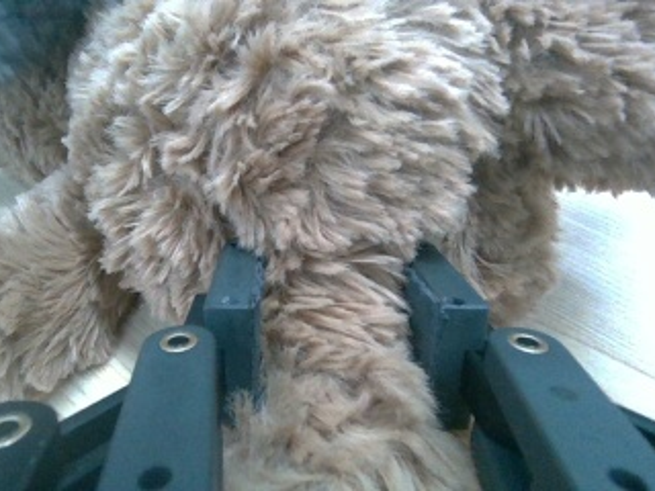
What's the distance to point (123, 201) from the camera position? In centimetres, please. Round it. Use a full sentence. Measured from the camera, point (123, 201) is 9 cm away.
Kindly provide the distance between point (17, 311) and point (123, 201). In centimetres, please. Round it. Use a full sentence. distance from point (17, 311) to point (123, 201) is roughly 5 cm
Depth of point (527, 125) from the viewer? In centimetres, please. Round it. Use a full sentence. The z-distance from the camera to point (527, 125) is 9 cm.
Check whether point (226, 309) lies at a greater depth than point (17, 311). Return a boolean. False
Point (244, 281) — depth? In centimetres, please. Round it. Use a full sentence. The camera depth at point (244, 281) is 7 cm.
